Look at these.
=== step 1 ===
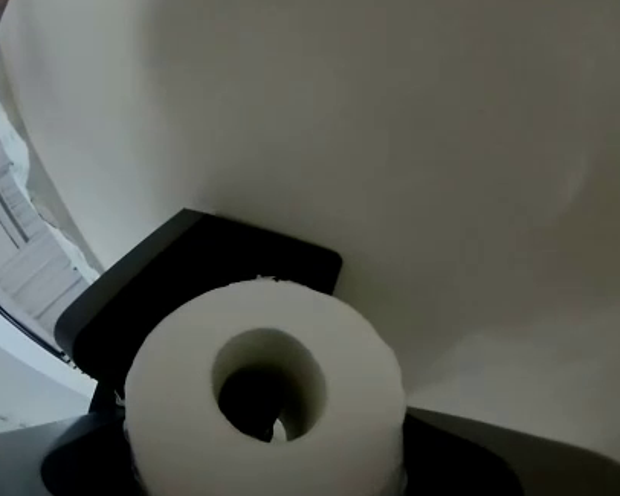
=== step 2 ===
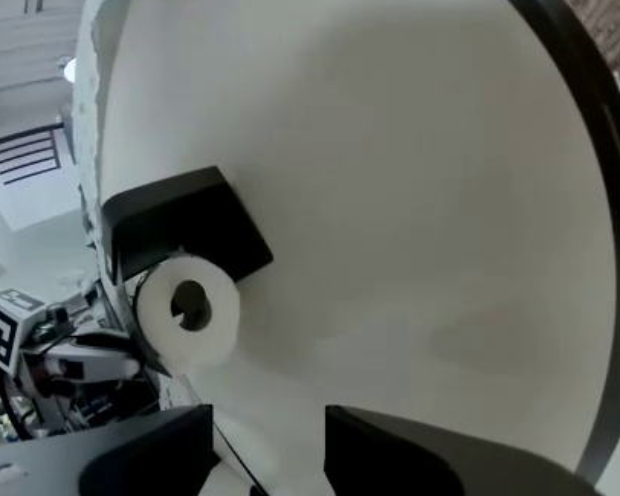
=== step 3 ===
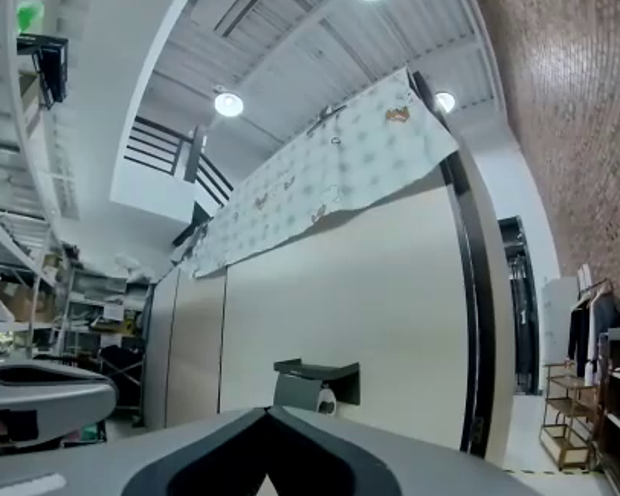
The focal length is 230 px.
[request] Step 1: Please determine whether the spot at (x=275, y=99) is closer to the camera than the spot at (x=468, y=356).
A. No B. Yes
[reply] B
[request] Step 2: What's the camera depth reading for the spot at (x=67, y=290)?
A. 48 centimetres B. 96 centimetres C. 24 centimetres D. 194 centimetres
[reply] D
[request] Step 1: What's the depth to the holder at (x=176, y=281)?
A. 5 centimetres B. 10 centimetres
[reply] B
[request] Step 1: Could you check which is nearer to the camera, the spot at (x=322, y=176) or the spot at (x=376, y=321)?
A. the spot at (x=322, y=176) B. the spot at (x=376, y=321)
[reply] A
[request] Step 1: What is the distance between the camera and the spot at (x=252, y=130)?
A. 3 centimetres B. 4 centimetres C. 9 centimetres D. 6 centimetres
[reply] C
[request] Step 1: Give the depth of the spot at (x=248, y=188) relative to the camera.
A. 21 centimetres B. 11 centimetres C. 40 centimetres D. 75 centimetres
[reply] B
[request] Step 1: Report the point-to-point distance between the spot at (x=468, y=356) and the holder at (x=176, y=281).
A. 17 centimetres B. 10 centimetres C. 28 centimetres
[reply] A
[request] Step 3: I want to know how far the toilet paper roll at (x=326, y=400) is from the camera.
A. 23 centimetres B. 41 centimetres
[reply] B
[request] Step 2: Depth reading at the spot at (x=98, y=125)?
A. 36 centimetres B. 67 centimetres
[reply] A
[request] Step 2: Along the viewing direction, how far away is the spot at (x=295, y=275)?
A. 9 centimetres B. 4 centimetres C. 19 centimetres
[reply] C
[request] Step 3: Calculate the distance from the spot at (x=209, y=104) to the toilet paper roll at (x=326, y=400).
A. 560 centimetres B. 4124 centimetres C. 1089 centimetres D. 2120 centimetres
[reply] A
